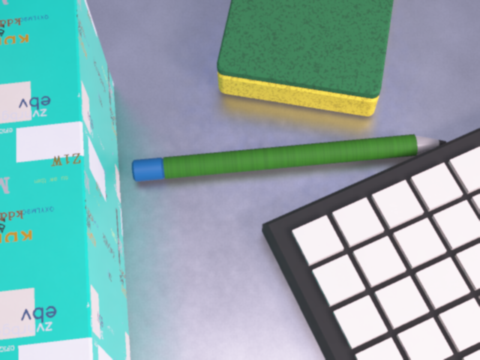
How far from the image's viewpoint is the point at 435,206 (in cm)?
34.4

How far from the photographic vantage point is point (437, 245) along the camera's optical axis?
0.337 meters

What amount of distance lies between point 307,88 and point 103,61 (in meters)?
0.092

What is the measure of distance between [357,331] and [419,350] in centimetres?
2.5

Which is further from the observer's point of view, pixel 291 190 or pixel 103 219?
pixel 291 190

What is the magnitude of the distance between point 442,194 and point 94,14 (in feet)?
0.623

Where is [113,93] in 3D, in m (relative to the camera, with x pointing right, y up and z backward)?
(-0.060, 0.041, -0.383)

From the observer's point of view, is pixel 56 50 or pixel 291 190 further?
pixel 291 190

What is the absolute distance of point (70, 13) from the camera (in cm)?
29.7

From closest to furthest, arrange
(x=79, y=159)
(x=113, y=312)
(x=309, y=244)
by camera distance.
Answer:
(x=79, y=159) → (x=113, y=312) → (x=309, y=244)

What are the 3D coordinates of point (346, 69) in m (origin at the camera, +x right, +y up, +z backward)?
(0.048, 0.049, -0.361)

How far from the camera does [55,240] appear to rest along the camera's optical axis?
0.866ft

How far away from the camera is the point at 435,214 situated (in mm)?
342

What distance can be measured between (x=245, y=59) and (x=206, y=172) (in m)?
0.054

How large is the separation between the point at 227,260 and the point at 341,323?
0.192 feet

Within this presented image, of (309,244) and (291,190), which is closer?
(309,244)

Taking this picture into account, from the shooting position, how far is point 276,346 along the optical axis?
340mm

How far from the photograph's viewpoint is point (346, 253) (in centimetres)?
34.0

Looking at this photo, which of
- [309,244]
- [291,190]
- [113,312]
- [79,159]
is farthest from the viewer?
[291,190]

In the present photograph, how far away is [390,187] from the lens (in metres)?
0.347

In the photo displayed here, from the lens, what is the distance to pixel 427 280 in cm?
33.2

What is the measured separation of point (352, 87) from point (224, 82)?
5.9 centimetres

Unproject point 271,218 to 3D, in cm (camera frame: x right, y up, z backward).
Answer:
(1.4, -1.7, -36.1)
